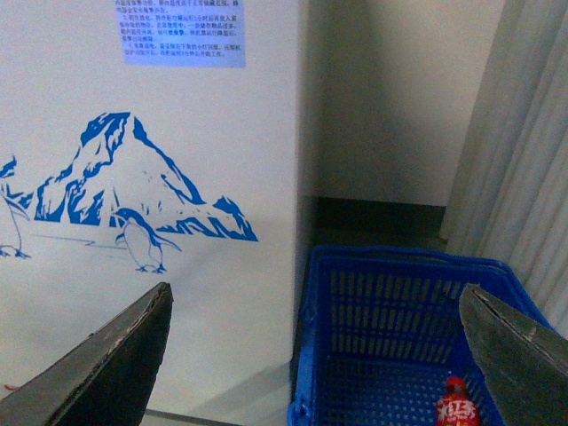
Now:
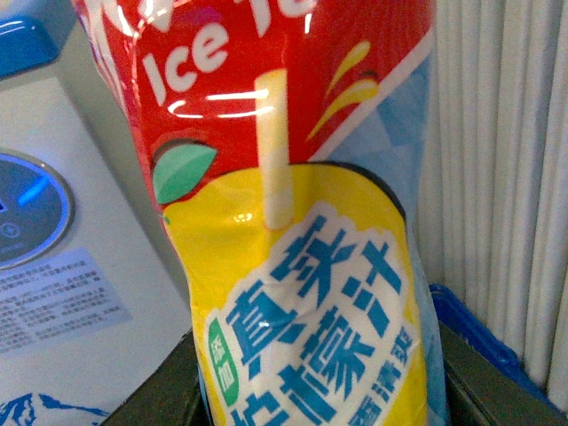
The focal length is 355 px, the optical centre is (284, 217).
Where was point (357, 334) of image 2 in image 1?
out of view
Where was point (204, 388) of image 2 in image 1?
moved
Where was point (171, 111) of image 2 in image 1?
out of view
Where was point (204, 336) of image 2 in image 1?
moved
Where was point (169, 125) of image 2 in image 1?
out of view
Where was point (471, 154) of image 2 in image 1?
out of view
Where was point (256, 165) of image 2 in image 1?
out of view
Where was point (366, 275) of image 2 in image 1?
out of view
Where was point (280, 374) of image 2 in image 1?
out of view
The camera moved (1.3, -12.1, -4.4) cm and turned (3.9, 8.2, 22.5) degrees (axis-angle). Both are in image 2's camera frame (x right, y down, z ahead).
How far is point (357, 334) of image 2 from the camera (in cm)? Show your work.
Same point in image 1: out of view, so can't triangulate
Depth ≈ 6.2 cm
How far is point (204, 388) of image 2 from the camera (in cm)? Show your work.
Same point in image 1: it moved, so can't triangulate
Depth ≈ 6.7 cm
